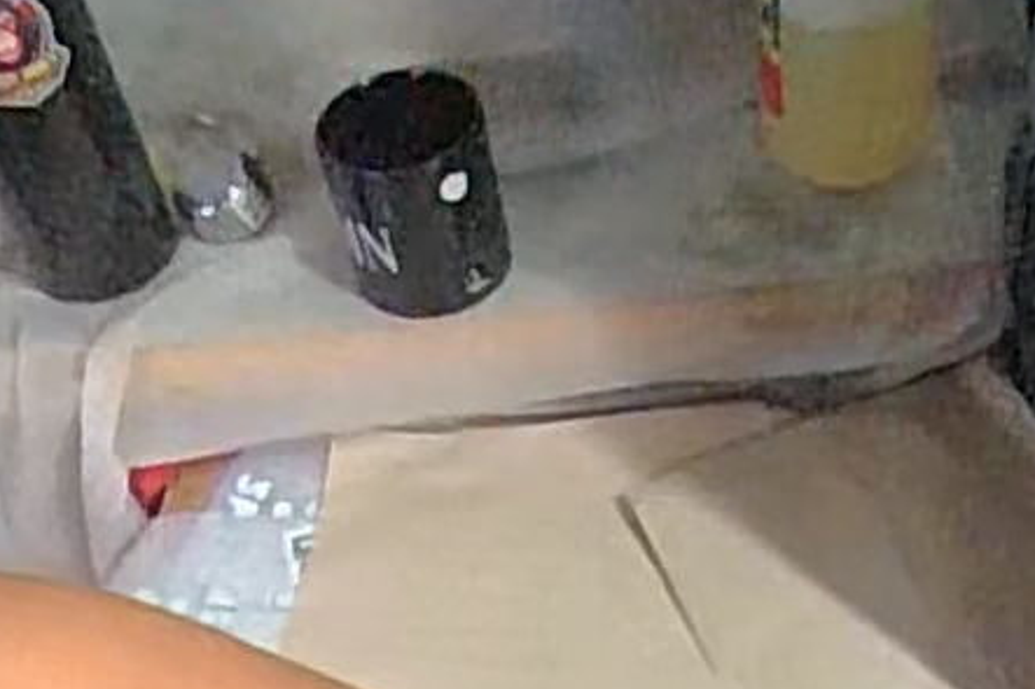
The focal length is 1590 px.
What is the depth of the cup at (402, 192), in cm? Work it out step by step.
Edge pixels: (382, 71), (453, 313)
Real size ≈ 12.5 cm
Size in pixels = √((453 - 382)² + (313 - 71)²) = 252 px
Depth = focal length · real size / size in pixels = 1590 · 12.5 / 252 = 78.9 cm
